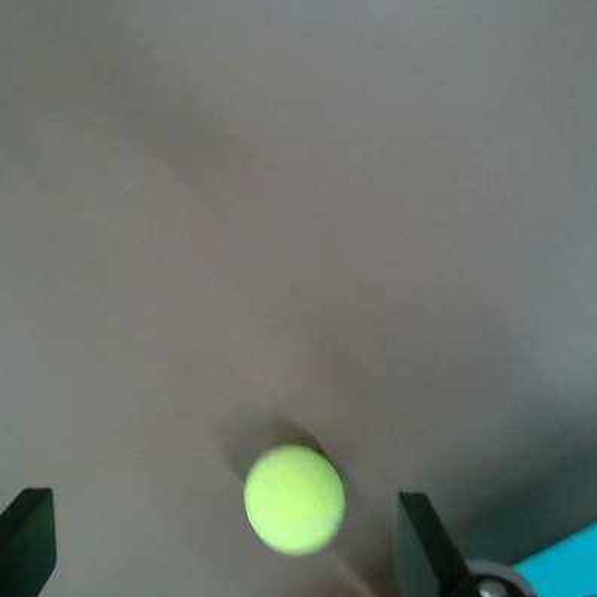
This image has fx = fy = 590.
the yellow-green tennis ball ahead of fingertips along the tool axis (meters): 0.201
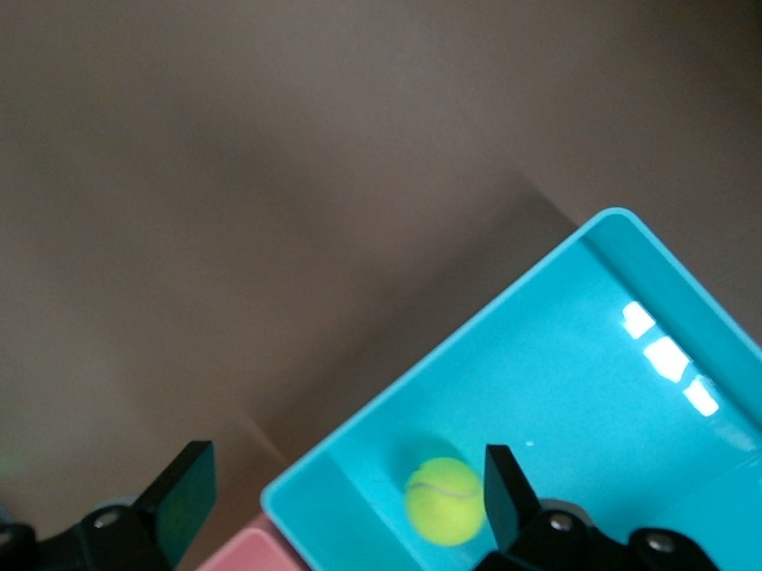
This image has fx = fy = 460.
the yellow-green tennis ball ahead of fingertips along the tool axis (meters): 0.170
